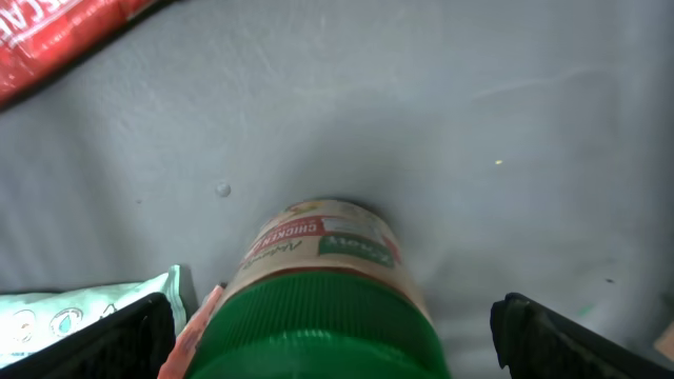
**Do I correct left or right to get aligned with the pale green packet at (43, 317)?**
Left

**What is the projected distance from the fingertips to the pale green packet at (43, 317) along the approach direction?**
~1.1 in

**Is the pale green packet at (43, 317) higher or lower than the gripper's aim point in the wrist camera, and by what distance?**
Down by 1.3 in

